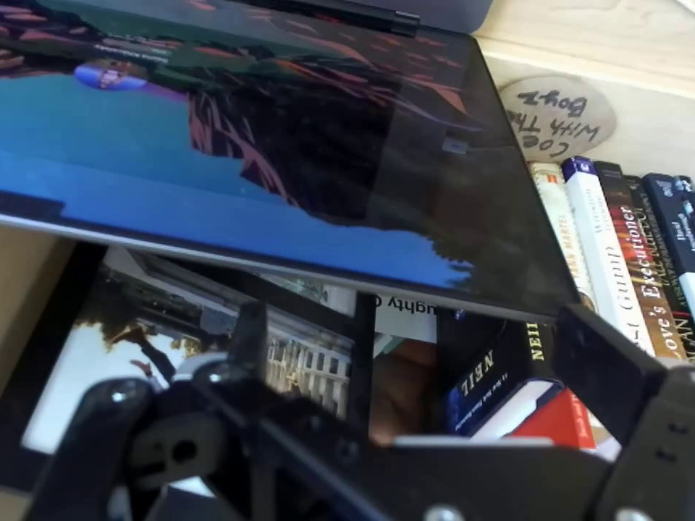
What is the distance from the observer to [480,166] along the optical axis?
0.216 meters

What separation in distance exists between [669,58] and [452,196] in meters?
0.264

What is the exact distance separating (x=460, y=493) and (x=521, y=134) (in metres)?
0.347

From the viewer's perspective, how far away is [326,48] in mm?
282

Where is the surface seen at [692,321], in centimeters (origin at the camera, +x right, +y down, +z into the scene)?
(21.0, 3.8, 34.3)

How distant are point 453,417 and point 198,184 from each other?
278mm

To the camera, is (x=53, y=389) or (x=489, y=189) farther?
(x=53, y=389)

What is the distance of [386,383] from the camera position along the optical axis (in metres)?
0.431

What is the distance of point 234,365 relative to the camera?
11.9cm

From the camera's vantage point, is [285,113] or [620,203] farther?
[620,203]

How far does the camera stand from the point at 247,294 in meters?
0.330

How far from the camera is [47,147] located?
162mm

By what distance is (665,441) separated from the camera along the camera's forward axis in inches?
3.62

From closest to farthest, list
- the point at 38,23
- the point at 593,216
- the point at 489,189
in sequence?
the point at 489,189, the point at 38,23, the point at 593,216

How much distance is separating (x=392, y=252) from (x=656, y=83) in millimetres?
300

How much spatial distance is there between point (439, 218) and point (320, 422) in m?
0.105

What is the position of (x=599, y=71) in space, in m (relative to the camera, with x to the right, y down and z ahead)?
(0.163, -0.124, 0.361)

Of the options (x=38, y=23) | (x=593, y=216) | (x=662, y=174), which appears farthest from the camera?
(x=662, y=174)

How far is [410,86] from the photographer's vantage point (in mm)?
265

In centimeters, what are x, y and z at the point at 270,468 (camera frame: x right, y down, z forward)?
(-1.4, 3.7, 9.4)

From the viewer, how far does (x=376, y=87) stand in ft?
0.840

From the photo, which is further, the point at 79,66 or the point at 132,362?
the point at 132,362

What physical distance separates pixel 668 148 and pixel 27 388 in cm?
43.4
